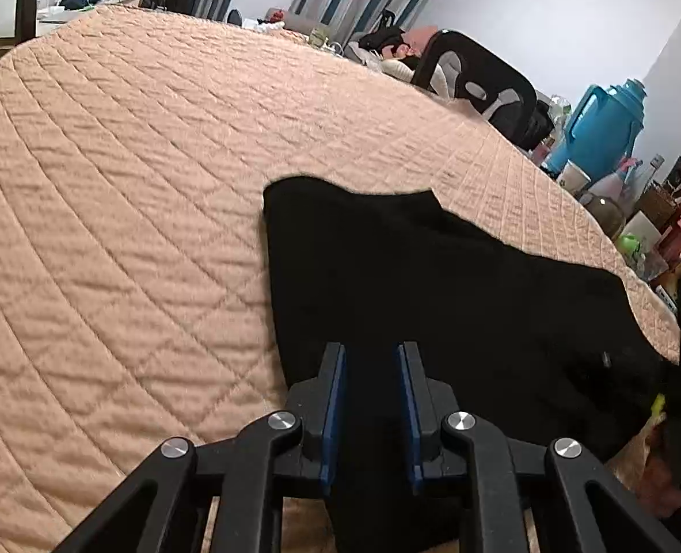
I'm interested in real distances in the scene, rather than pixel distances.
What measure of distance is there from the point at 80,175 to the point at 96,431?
14.1cm

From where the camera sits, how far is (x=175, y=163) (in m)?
0.20

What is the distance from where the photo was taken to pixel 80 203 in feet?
0.47

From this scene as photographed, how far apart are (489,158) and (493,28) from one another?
3174 millimetres

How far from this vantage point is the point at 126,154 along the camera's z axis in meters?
0.18

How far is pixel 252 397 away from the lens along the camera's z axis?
0.12 meters

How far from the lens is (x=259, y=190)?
21.2 cm

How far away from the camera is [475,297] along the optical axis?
211 mm

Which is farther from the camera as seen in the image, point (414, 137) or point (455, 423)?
point (414, 137)

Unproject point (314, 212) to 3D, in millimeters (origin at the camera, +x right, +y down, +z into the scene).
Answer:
(-15, -36, 197)

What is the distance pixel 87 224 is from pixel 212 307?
0.08 m

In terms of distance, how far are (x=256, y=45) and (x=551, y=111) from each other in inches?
33.63

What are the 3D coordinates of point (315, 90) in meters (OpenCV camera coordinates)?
(-0.034, -0.225, 0.387)

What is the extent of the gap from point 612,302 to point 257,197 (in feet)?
1.20

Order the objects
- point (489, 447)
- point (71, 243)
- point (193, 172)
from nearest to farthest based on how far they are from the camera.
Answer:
point (489, 447) → point (71, 243) → point (193, 172)

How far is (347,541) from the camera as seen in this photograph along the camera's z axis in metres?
0.10

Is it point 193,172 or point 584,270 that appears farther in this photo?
point 584,270

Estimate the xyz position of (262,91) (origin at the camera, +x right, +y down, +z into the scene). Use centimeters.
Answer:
(-8.4, -19.0, 32.4)

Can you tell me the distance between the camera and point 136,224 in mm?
154

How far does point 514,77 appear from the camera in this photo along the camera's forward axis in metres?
0.74

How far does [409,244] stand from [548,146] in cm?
68.4

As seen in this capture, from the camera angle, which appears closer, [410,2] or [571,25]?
[571,25]

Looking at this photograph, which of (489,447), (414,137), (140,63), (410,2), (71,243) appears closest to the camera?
(489,447)
